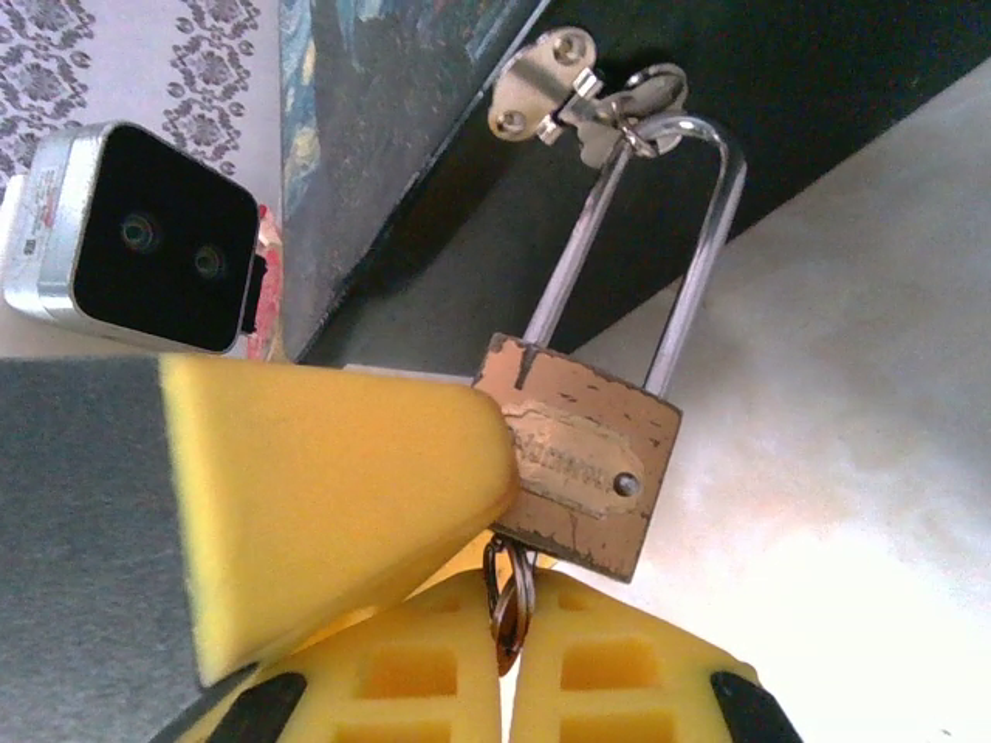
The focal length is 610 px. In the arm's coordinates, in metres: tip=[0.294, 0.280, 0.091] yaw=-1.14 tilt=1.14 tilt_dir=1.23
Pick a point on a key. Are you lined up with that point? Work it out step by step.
Key: at (499, 596)
Spot straight below the gripper: (795, 580)
Offset right in the image: about 0.010 m, after correcting for the viewing angle (in raw pixels, the point is left of the landing spot)
Offset up in the image: about 0.003 m
Image right, in the arm's axes = (cos(yaw), sin(yaw)) = (cos(-1.14), sin(-1.14)) = (0.418, -0.909)
Image up, in the arm's axes = (-sin(yaw), cos(yaw)) = (0.909, 0.418)
Move = offset right * image right + offset up * image up = 0.010 * (0.418, -0.909) + 0.003 * (0.909, 0.418) = (0.007, -0.008) m
New position = tip + move = (0.294, 0.280) + (0.007, -0.008) = (0.301, 0.272) m
Length of the move = sqrt(0.007^2 + (-0.008)^2) = 0.011 m
Lined up (within 0.02 m)? 0.011 < 0.02, so yes
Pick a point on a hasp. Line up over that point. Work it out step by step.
Hasp: at (550, 85)
Spot straight below the gripper: (795, 580)
Offset right in the image: about 0.017 m, after correcting for the viewing angle (in raw pixels, the point is left of the landing spot)
Offset up in the image: about 0.080 m
Image right, in the arm's axes = (cos(yaw), sin(yaw)) = (cos(-1.14), sin(-1.14)) = (0.418, -0.909)
Image up, in the arm's axes = (-sin(yaw), cos(yaw)) = (0.909, 0.418)
Move = offset right * image right + offset up * image up = 0.017 * (0.418, -0.909) + 0.080 * (0.909, 0.418) = (0.080, 0.018) m
New position = tip + move = (0.294, 0.280) + (0.080, 0.018) = (0.374, 0.298) m
Length of the move = sqrt(0.080^2 + 0.018^2) = 0.082 m
Lined up before moving (within 0.02 m)? 0.082 >= 0.02, so no
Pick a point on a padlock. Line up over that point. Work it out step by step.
Padlock: at (573, 457)
Spot straight below the gripper: (795, 580)
Offset right in the image: about 0.019 m, after correcting for the viewing angle (in raw pixels, the point is left of the landing spot)
Offset up in the image: about 0.021 m
Image right, in the arm's axes = (cos(yaw), sin(yaw)) = (cos(-1.14), sin(-1.14)) = (0.418, -0.909)
Image up, in the arm's axes = (-sin(yaw), cos(yaw)) = (0.909, 0.418)
Move = offset right * image right + offset up * image up = 0.019 * (0.418, -0.909) + 0.021 * (0.909, 0.418) = (0.027, -0.008) m
New position = tip + move = (0.294, 0.280) + (0.027, -0.008) = (0.321, 0.272) m
Length of the move = sqrt(0.027^2 + (-0.008)^2) = 0.028 m
Lined up before moving (within 0.02 m)? 0.028 >= 0.02, so no
